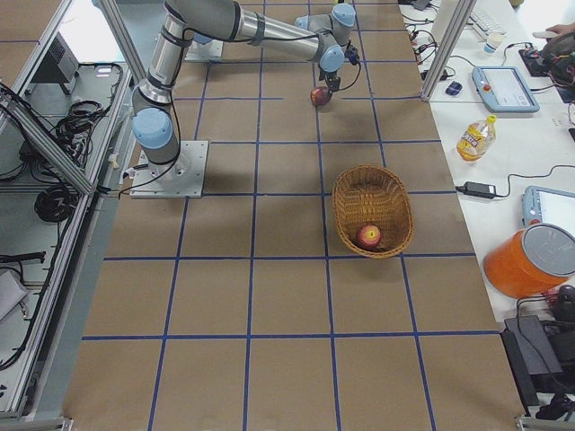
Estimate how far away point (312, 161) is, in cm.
125.3
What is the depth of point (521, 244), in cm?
94.3
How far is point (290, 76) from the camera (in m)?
1.488
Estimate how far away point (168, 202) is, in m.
1.163
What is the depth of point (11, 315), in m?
1.598
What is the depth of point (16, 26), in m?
1.626
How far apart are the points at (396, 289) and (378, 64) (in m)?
1.058
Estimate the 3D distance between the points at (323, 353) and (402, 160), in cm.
75.0
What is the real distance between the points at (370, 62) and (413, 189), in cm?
70.6
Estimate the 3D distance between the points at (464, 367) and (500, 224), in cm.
56.4
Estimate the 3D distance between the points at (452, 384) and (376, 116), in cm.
97.9
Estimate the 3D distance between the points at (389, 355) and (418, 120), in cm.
91.3
